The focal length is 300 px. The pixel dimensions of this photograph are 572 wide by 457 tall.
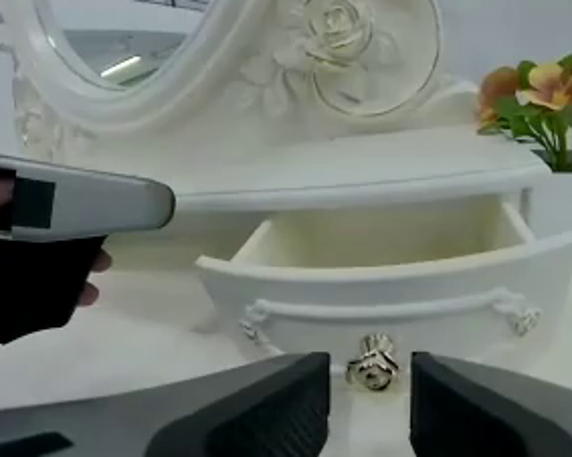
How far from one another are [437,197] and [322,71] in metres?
0.167

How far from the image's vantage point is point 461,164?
0.140m

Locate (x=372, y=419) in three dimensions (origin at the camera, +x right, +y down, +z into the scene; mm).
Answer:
(37, 92, 131)

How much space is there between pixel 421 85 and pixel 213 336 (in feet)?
0.820

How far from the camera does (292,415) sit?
8.6 centimetres

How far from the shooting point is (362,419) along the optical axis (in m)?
0.132

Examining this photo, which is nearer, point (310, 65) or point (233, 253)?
point (310, 65)

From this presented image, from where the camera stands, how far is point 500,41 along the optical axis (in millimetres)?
200

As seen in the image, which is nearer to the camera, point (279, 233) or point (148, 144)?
point (279, 233)

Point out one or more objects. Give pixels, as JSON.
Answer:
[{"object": "drawer", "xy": [380, 263]}]

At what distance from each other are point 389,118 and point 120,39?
13.682ft

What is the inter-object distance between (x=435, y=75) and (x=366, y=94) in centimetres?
6.1

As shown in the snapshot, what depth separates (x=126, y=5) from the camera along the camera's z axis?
9.608 feet

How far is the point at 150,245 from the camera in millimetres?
402

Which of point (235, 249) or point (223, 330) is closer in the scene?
point (223, 330)

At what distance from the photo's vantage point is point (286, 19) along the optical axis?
238 mm

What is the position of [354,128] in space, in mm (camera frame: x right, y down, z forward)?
(59, -90, 259)

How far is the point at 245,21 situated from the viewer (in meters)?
0.241
